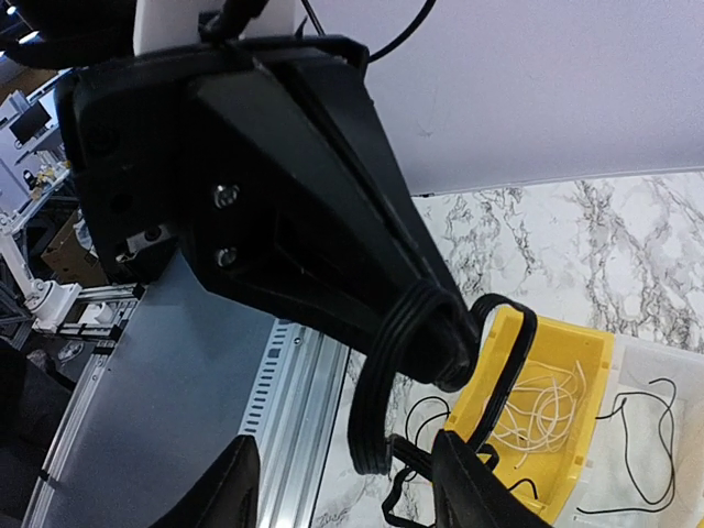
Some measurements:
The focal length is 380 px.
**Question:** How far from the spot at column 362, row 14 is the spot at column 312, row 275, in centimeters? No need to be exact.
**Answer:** My estimate is 53 centimeters.

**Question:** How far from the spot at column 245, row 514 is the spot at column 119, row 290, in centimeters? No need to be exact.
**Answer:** My estimate is 84 centimeters.

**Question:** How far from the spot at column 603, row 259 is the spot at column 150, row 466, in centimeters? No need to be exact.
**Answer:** My estimate is 69 centimeters.

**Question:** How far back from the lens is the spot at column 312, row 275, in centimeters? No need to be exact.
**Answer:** The depth is 10 centimeters.

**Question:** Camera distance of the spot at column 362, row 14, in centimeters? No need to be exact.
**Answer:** Somewhere near 48 centimeters.

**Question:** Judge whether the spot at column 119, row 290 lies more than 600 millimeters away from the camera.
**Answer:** Yes

